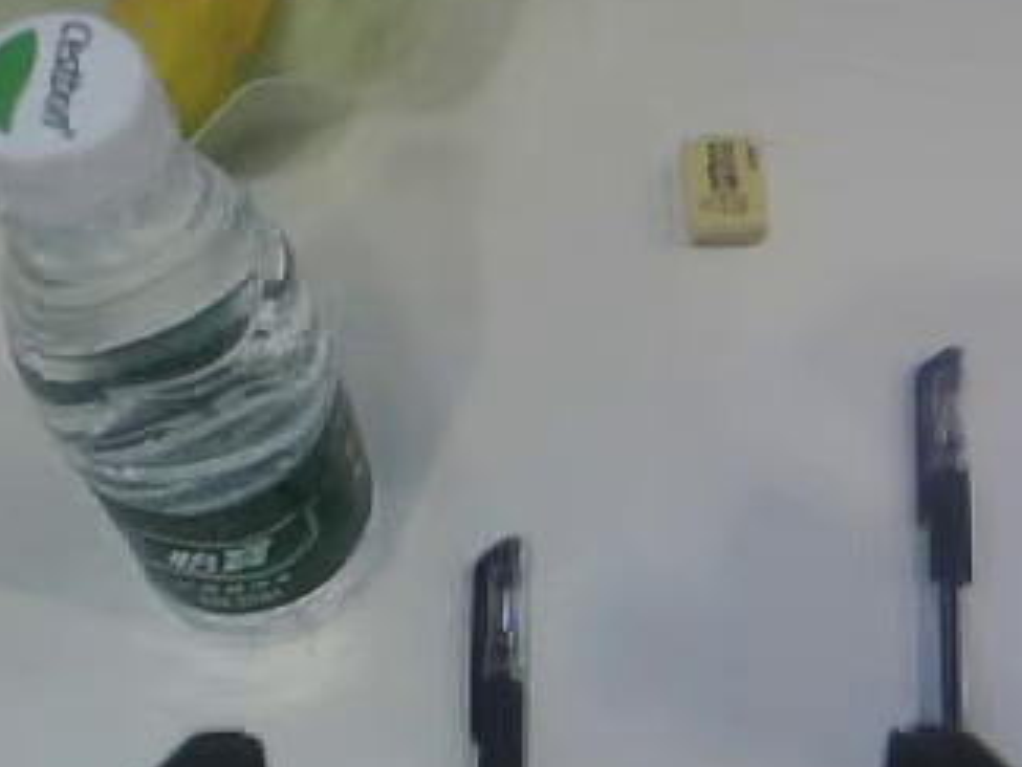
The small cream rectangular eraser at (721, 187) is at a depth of 0.442 m.
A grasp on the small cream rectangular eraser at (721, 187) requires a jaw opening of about 0.024 m.
